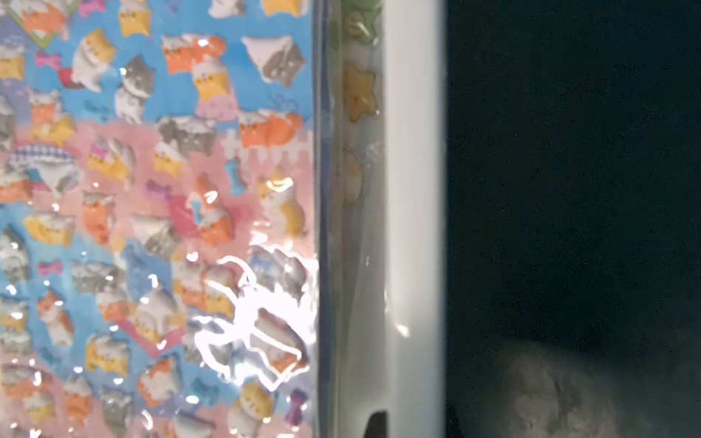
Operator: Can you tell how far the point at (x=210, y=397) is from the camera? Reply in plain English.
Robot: Close to 0.124 metres.
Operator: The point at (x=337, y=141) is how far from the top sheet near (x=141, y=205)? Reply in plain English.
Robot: Close to 0.048 metres.
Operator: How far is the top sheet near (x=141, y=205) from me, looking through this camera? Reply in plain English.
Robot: About 0.116 metres from the camera.
